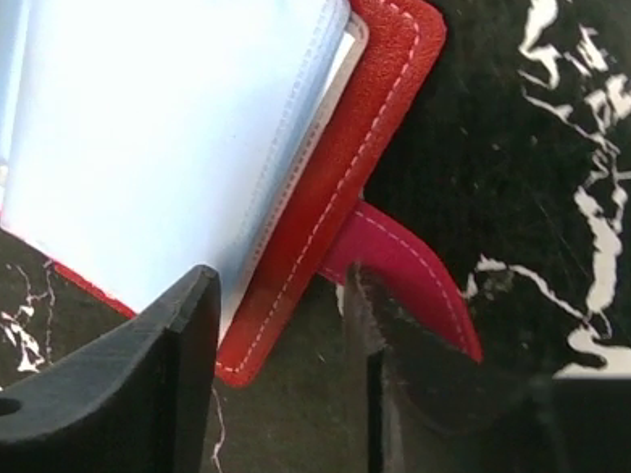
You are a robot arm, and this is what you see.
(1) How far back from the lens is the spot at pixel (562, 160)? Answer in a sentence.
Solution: The depth is 124 mm.
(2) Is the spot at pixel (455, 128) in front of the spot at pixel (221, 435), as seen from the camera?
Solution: yes
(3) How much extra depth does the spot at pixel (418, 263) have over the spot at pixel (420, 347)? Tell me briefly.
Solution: Approximately 46 mm.
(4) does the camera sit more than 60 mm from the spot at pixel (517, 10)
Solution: yes
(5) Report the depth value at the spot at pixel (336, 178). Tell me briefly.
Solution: 138 mm, roughly.
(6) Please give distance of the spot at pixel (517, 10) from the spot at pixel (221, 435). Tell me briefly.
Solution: Straight line: 140 mm.
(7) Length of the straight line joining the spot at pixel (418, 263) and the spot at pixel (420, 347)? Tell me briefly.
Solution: Looks like 48 mm.
